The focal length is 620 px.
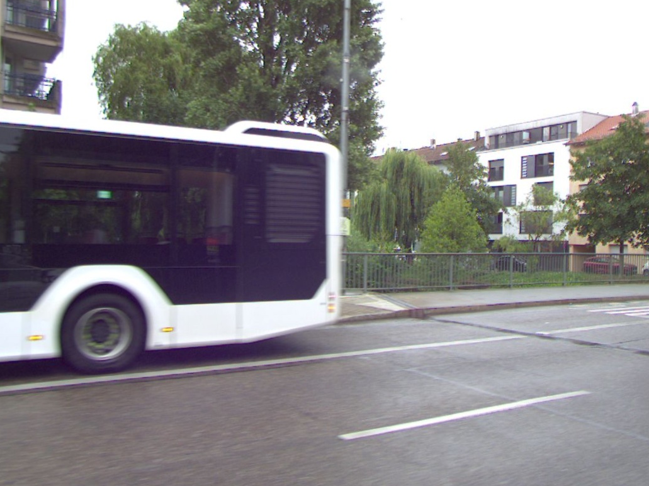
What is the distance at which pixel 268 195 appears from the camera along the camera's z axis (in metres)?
8.36

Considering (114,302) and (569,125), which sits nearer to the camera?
(114,302)

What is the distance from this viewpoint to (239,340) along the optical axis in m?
8.36

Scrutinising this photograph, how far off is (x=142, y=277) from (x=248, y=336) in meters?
1.63

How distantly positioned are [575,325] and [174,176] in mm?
7088

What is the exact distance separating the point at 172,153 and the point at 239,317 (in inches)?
86.4

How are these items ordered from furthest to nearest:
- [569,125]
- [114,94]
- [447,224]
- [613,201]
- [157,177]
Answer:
[569,125], [447,224], [613,201], [114,94], [157,177]

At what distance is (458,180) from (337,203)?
51915mm

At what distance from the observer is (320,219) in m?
8.77

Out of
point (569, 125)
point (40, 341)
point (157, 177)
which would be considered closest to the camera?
point (40, 341)

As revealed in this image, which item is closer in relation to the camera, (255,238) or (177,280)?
(177,280)

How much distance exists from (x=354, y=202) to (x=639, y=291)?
38.5ft

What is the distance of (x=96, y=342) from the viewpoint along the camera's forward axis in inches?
280

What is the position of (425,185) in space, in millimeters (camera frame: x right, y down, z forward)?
(9539, -5208, 58803)

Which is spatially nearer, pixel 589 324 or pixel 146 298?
pixel 146 298

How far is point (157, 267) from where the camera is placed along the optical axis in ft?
24.6

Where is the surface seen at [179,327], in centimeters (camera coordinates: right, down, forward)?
(-179, 101, 760)

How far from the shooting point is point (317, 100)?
19156mm

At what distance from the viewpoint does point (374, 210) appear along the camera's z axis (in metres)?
63.8

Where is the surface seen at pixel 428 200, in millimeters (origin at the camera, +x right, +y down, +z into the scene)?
(9641, -3840, 57569)

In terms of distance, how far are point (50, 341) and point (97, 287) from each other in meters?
0.76

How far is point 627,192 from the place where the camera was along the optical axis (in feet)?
139

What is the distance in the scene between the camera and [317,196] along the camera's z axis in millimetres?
8783
